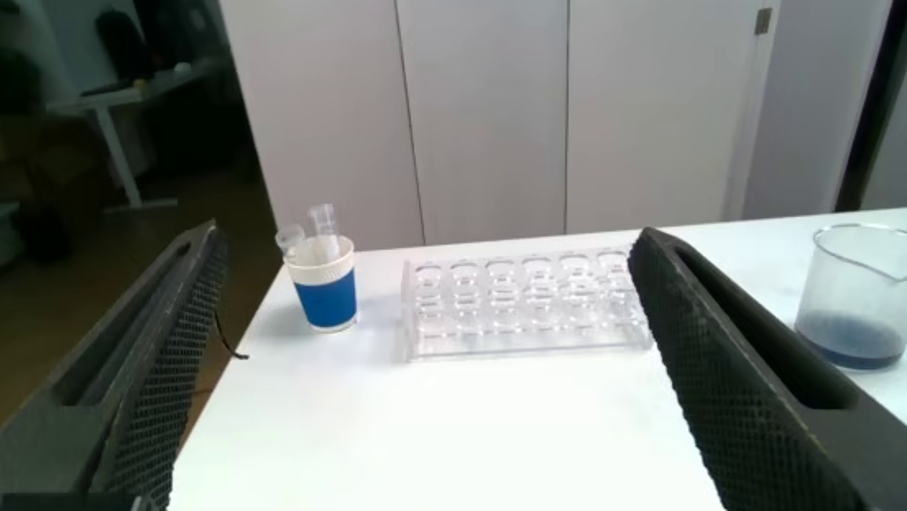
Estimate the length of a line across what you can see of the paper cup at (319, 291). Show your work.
True size ≈ 6.5 cm
Edge pixels: (299, 299), (354, 278)
Apparent size = sqrt((354 - 299)^2 + (299 - 278)^2) = 59 px
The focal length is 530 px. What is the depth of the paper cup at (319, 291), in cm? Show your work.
Depth = focal length * true size / apparent size = 530 * 6.5 / 59 = 58.4 cm
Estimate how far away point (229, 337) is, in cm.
202.6
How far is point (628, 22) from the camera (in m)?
1.139
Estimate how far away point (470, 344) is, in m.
0.534
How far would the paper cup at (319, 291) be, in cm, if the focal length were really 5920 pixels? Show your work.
Depth = focal length * true size / apparent size = 5920 * 6.5 / 59 = 652.2 cm
